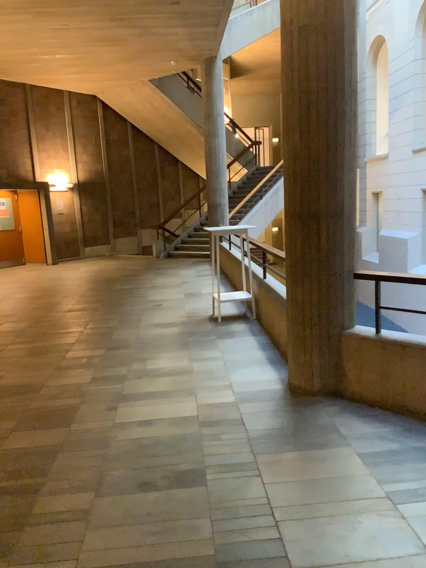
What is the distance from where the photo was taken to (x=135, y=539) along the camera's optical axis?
2.16 metres

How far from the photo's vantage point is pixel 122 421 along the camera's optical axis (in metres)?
3.33

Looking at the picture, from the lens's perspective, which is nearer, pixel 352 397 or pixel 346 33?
pixel 346 33

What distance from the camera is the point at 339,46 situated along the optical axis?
10.4ft

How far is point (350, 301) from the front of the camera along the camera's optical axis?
3619mm

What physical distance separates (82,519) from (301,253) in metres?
2.27

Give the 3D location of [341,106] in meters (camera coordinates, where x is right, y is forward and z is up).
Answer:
(0.90, 3.26, 1.18)

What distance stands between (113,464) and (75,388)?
133 centimetres

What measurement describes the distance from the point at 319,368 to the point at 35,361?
9.19ft

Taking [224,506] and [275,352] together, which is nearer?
[224,506]

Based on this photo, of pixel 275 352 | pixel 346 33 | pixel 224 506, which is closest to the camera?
pixel 224 506

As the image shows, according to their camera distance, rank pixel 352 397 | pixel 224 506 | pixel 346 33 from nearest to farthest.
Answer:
pixel 224 506 < pixel 346 33 < pixel 352 397

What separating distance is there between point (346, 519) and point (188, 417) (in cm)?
139

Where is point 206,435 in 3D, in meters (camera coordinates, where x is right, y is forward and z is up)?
(-0.04, 3.09, -1.03)

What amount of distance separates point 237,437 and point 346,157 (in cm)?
205

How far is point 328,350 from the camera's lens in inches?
140

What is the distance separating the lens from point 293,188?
350cm

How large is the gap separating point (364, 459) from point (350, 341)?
101 cm

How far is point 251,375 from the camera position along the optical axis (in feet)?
13.5

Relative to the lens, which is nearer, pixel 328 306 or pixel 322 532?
pixel 322 532

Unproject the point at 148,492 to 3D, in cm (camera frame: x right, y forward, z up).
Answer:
(-33, 249, -113)

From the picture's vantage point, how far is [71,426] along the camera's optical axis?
3309 millimetres

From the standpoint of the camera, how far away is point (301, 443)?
293 cm
